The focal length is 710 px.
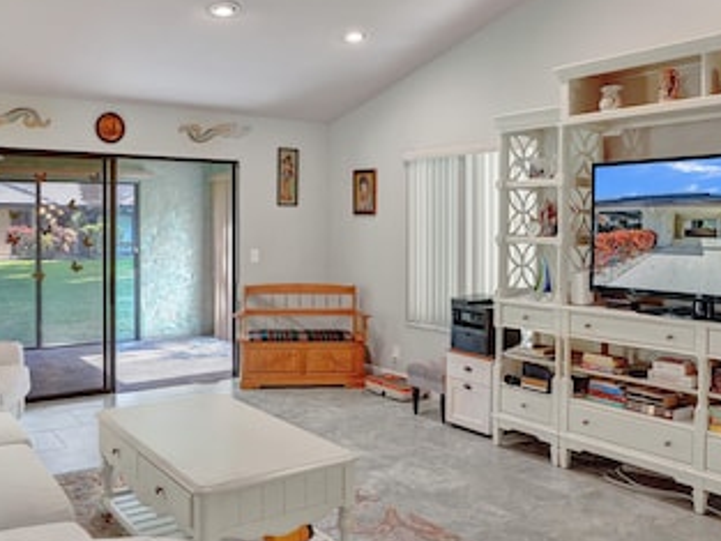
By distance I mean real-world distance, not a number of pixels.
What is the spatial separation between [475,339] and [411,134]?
186 centimetres

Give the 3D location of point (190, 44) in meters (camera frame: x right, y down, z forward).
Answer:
(-1.14, -1.51, 4.58)

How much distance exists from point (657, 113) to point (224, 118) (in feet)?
11.8

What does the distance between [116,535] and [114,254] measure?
2938 millimetres

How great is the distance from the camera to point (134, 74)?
194 inches

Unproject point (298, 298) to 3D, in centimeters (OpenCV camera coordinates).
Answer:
(-57, 23, 635)

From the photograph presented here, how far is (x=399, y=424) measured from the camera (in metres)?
4.85

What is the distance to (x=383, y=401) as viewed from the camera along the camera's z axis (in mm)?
5460

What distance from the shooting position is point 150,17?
4.14 meters

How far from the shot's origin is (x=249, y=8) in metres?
4.22

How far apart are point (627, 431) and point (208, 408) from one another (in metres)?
2.12

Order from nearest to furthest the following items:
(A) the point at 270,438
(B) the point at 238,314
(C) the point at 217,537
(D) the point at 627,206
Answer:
(C) the point at 217,537, (A) the point at 270,438, (D) the point at 627,206, (B) the point at 238,314

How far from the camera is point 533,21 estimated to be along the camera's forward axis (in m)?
4.63

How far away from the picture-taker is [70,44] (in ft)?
14.2

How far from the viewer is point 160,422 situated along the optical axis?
310 cm

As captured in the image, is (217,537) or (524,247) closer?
(217,537)

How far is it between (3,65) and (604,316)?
403 centimetres

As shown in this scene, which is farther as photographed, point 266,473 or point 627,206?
point 627,206

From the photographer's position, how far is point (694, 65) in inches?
149

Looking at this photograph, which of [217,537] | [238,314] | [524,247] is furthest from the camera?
[238,314]

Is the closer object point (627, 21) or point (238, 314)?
point (627, 21)

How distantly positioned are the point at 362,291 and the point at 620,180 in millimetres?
2858

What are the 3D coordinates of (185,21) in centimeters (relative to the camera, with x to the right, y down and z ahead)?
(-110, -156, 427)
